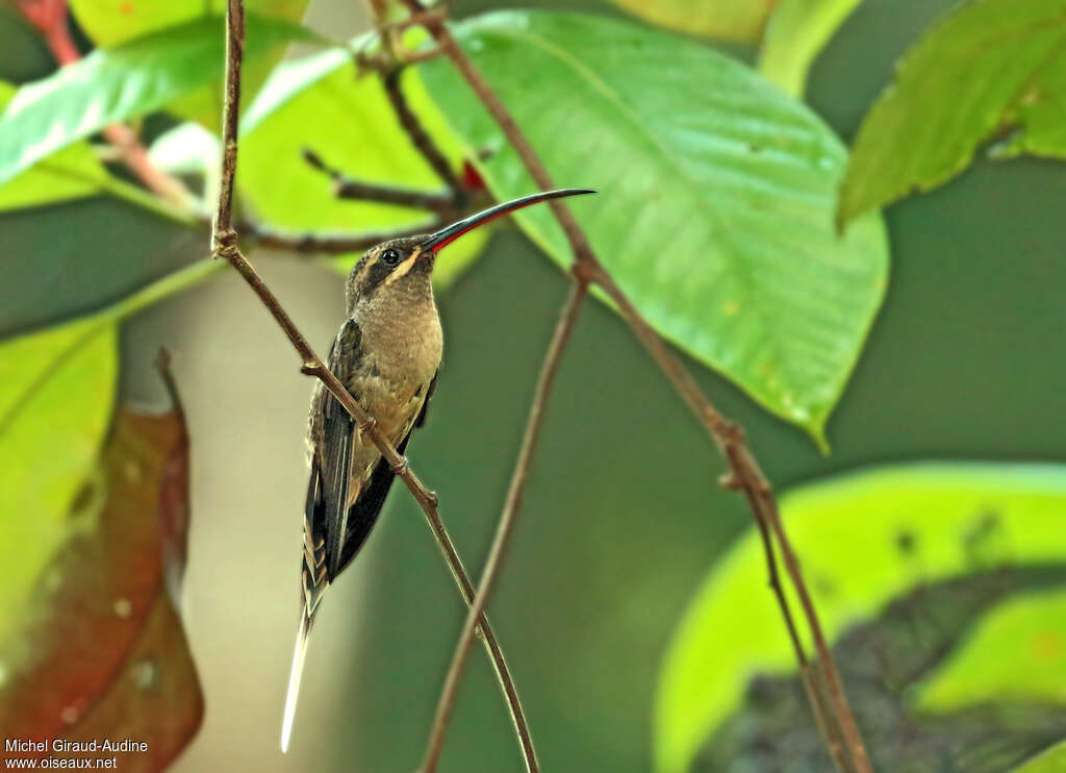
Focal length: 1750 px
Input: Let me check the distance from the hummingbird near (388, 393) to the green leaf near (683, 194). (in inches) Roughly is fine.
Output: approx. 3 inches
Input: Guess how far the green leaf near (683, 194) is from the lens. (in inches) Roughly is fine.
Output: approx. 13 inches
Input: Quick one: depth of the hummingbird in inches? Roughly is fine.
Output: approx. 14 inches
